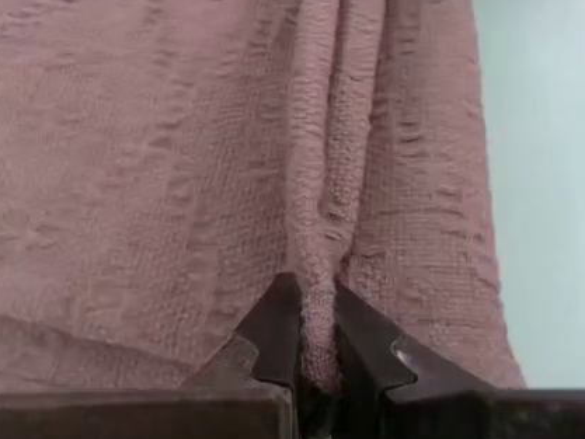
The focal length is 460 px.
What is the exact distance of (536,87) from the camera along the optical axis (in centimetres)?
20.1

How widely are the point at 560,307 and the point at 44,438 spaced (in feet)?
0.518

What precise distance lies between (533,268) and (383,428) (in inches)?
4.73

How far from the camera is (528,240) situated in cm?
16.1

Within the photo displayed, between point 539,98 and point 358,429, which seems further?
point 539,98

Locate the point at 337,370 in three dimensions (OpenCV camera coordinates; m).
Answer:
(0.008, 0.026, 0.080)

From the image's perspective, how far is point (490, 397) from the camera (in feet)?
0.121

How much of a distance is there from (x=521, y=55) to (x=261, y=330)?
195 millimetres

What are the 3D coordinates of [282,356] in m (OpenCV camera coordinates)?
(-0.002, 0.020, 0.067)

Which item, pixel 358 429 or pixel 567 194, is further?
pixel 567 194

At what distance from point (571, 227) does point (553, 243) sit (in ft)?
0.037

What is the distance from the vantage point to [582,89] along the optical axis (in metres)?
0.206

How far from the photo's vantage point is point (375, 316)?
0.083 meters

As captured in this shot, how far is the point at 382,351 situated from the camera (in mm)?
70

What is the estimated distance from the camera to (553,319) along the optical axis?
0.149 meters

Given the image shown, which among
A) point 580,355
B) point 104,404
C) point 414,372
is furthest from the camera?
point 580,355

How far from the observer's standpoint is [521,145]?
0.183 metres

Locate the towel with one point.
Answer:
[93,174]
